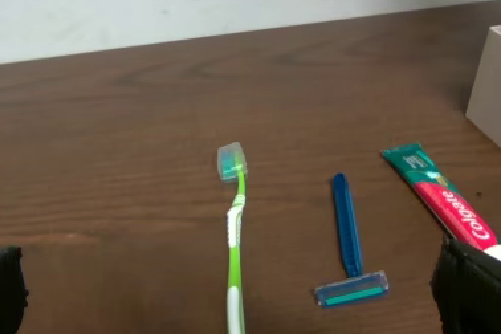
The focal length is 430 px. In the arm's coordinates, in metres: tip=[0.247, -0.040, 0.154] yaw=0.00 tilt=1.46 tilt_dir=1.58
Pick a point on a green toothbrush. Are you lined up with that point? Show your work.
Green toothbrush: at (231, 154)
Where the gripper would land if it went straight down: below the image
Error right in the image ≈ 0.002 m
Error up in the image ≈ 0.233 m
Image right, in the arm's axes = (cos(yaw), sin(yaw)) = (cos(0.00), sin(0.00)) = (1.000, 0.000)
Image up, in the arm's axes = (-sin(yaw), cos(yaw)) = (0.000, 1.000)
Move = error right × image right + error up × image up = 0.002 × (1.000, 0.000) + 0.233 × (0.000, 1.000) = (0.002, 0.233) m
Goal = tip + move = (0.247, -0.040) + (0.002, 0.233) = (0.249, 0.193) m
Distance to move = √(0.002² + 0.233²) = 0.233 m
Lined up (within 0.02 m)? 0.233 ≥ 0.02, so no
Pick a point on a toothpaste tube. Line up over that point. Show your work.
Toothpaste tube: at (465, 225)
Where the gripper would land if it went straight down: below the image
Error right in the image ≈ 0.153 m
Error up in the image ≈ 0.134 m
Image right, in the arm's axes = (cos(yaw), sin(yaw)) = (cos(0.00), sin(0.00)) = (1.000, 0.000)
Image up, in the arm's axes = (-sin(yaw), cos(yaw)) = (0.000, 1.000)
Move = error right × image right + error up × image up = 0.153 × (1.000, 0.000) + 0.134 × (0.000, 1.000) = (0.153, 0.134) m
Goal = tip + move = (0.247, -0.040) + (0.153, 0.134) = (0.400, 0.094) m
Distance to move = √(0.153² + 0.134²) = 0.203 m
Lined up already (within 0.02 m)? 0.203 ≥ 0.02, so no
